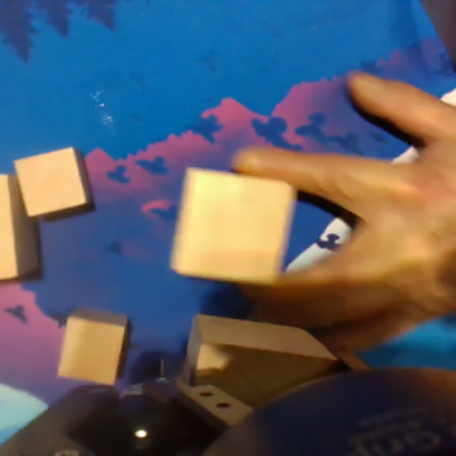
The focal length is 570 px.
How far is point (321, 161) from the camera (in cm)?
27.0
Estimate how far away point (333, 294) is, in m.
0.26
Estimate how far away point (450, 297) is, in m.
0.26
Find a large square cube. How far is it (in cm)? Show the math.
Location: (234, 215)
Opposite edges: (224, 280), (241, 176)
Size in the image = sqrt((241 - 224)^2 + (280 - 176)^2) = 105 px
Physical size ≈ 4.9 cm
Distance = focal length * physical size / size in the image = 570 * 4.9 / 105 = 26.6 cm
